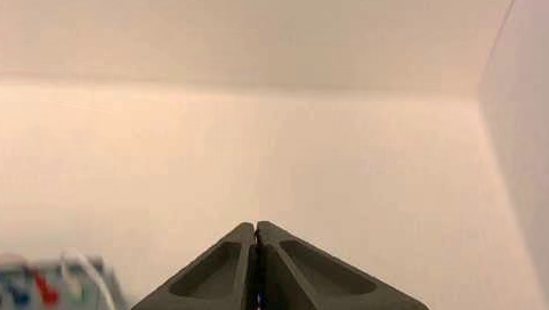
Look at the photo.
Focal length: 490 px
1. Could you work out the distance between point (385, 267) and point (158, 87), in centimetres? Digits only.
38.3
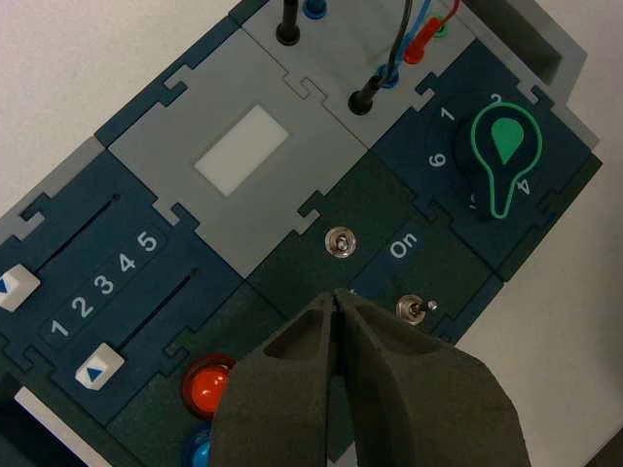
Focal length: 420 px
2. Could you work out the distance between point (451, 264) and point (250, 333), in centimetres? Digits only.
11.7
